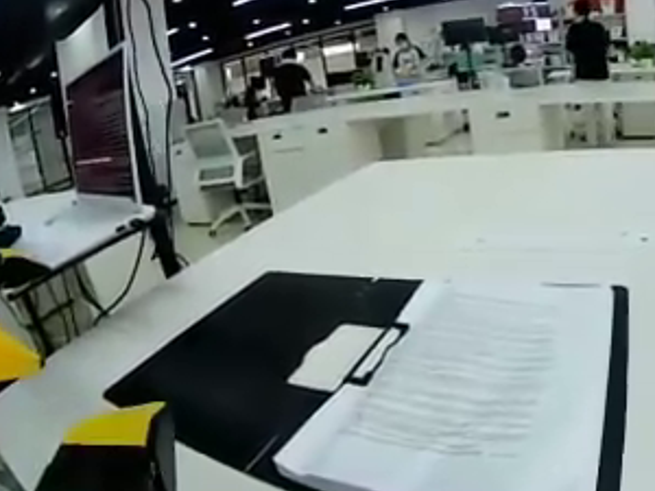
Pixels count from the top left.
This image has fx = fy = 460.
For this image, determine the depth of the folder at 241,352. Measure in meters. 0.489 m
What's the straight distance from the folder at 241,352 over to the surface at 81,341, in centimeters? 29.3 cm
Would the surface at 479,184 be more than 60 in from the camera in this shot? nope
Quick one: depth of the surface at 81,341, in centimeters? 60.0 cm
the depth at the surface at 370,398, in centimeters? 35.5 cm
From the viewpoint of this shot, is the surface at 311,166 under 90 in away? nope
